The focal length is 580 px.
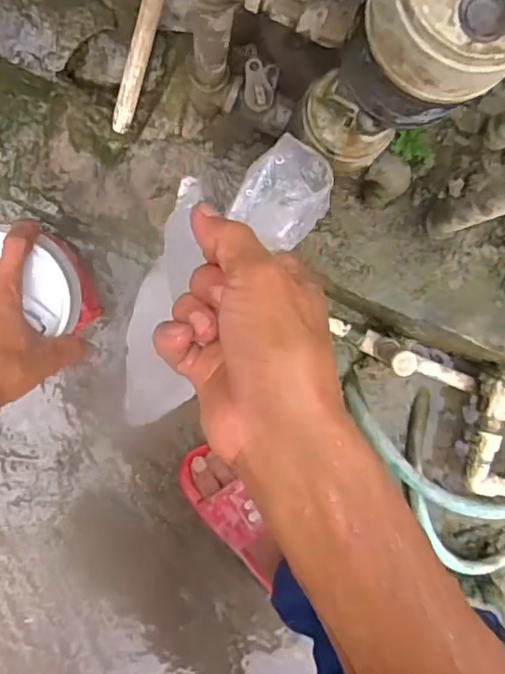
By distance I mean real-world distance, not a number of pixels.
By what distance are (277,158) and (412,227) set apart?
411mm

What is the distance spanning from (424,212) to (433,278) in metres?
0.07

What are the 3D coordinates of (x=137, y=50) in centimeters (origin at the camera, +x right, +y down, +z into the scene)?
(-11.8, -29.4, 57.9)

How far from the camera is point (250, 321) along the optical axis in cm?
23.2

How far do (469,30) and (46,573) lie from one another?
707mm

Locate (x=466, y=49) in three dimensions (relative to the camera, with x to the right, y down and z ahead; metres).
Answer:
(0.097, -0.130, 0.257)

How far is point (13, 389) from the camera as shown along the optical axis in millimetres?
393

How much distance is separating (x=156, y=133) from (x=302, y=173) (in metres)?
0.39

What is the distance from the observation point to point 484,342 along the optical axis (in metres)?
0.66

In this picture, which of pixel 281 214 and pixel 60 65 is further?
pixel 60 65

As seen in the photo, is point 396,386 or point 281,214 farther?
point 396,386

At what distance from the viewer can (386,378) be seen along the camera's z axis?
28.98 inches

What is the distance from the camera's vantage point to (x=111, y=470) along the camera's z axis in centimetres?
70.1

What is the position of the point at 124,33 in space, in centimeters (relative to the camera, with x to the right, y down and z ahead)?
(-13.8, -32.7, 60.9)

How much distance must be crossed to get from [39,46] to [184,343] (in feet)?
1.53

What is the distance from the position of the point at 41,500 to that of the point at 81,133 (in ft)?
1.39

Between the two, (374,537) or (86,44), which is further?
(86,44)

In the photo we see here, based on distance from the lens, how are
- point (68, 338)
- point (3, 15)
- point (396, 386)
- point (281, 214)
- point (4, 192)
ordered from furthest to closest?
point (396, 386)
point (4, 192)
point (3, 15)
point (68, 338)
point (281, 214)

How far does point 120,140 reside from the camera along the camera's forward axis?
0.63m

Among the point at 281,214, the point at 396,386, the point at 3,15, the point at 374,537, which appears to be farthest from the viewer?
the point at 396,386

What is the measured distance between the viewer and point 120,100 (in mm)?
614

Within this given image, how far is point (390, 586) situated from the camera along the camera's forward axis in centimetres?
22.7

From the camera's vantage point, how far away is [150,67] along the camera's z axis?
0.62 metres
